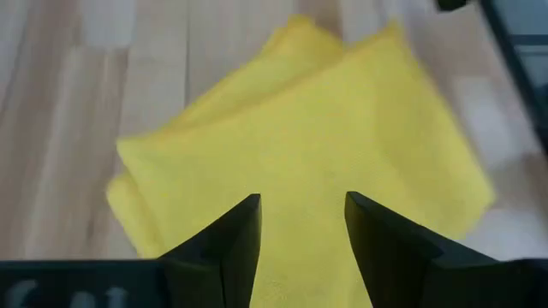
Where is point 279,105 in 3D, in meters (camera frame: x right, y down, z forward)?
(0.002, -0.038, 0.205)

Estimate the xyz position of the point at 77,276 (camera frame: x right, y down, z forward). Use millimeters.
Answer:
(-26, 15, 35)

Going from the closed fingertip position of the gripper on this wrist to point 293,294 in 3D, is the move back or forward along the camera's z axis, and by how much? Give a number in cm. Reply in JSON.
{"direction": "forward", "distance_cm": 5.4}

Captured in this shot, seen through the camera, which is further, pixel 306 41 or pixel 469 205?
pixel 306 41

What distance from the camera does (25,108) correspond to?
194 mm

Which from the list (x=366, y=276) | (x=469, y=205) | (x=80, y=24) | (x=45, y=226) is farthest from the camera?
(x=80, y=24)

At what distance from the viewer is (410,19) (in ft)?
0.85

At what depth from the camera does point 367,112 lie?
0.21 metres

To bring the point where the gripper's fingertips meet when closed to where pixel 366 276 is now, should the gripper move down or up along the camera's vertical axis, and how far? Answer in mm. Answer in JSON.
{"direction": "down", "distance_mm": 19}

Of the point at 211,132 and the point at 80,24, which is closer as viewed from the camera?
the point at 211,132

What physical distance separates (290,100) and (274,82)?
2.2 cm

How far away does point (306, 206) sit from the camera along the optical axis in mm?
184

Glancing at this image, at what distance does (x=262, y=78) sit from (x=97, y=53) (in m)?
0.13

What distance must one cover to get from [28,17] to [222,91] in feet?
0.56

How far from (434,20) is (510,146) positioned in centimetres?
13.4

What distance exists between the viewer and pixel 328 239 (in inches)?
6.98

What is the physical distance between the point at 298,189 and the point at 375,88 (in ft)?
0.34

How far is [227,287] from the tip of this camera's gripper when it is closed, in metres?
0.05

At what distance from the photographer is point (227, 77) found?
217 mm

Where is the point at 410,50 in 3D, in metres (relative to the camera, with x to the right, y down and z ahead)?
(0.119, -0.094, 0.244)

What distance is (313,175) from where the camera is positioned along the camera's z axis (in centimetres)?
19.2

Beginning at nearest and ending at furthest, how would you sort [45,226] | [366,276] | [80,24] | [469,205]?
[366,276], [45,226], [469,205], [80,24]

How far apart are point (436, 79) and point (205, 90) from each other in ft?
0.64

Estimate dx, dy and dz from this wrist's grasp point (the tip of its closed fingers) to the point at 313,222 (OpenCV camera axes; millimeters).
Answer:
(14, 23, 71)

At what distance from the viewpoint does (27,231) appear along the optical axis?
0.17 metres

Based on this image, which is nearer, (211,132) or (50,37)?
(211,132)

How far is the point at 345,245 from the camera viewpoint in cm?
17.7
